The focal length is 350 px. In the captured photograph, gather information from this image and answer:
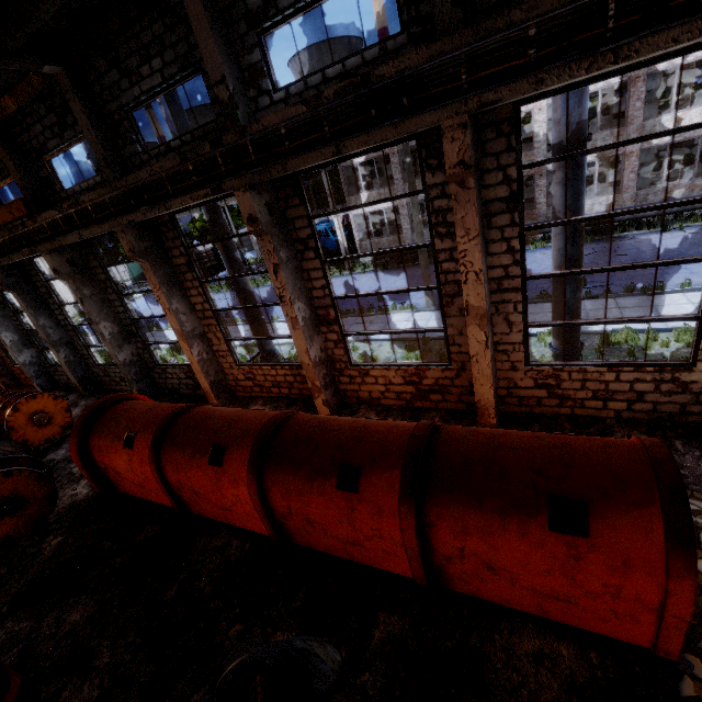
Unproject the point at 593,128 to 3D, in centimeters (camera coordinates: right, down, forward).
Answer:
(1900, -1737, 2745)

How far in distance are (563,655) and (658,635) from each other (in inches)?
45.8

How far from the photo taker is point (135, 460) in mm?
8289

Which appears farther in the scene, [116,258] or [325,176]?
[116,258]

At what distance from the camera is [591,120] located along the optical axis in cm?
4084

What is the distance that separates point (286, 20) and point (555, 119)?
5.37 metres

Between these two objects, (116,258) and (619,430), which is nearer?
(619,430)

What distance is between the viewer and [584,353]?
35.8 feet

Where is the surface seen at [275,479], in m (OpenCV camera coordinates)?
(-1.34, 2.31, 6.28)

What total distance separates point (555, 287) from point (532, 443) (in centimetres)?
451

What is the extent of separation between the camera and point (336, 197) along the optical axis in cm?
5709

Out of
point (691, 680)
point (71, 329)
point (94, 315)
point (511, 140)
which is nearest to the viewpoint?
point (691, 680)

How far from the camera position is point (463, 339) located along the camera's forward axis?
8.24m

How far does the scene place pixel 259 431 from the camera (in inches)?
270

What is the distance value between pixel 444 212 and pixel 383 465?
504 centimetres

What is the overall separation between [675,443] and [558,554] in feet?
15.2

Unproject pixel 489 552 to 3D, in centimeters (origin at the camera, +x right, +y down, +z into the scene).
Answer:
(185, 268, 467)

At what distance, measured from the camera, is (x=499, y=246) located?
6957 mm

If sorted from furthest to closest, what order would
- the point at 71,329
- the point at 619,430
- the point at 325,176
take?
the point at 325,176 > the point at 71,329 > the point at 619,430

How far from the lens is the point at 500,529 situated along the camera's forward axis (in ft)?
14.9

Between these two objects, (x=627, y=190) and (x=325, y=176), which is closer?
(x=627, y=190)

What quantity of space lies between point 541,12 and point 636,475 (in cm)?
591

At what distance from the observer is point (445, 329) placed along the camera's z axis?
328 inches
